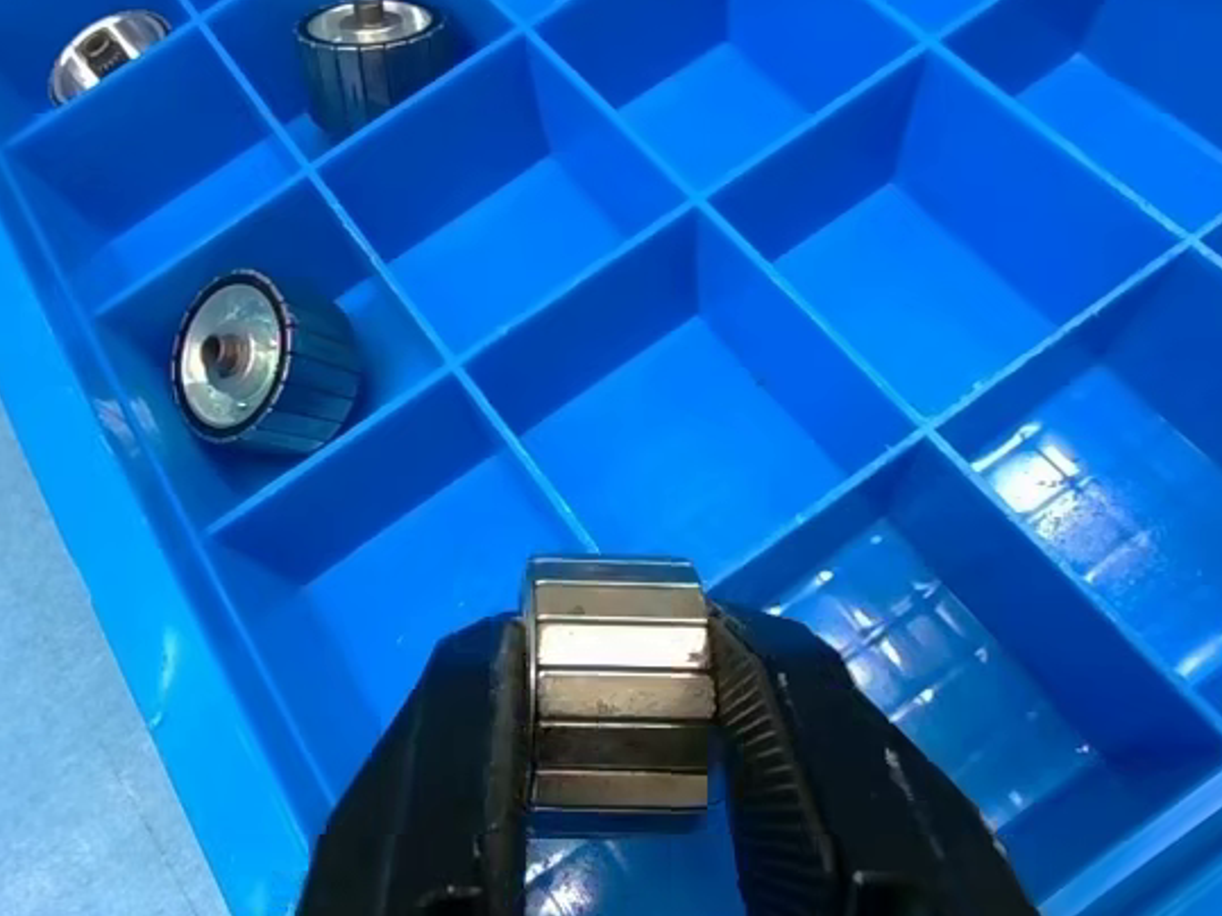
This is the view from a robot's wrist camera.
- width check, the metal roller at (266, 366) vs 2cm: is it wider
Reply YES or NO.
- YES
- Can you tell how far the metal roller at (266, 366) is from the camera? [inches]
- 6.3in
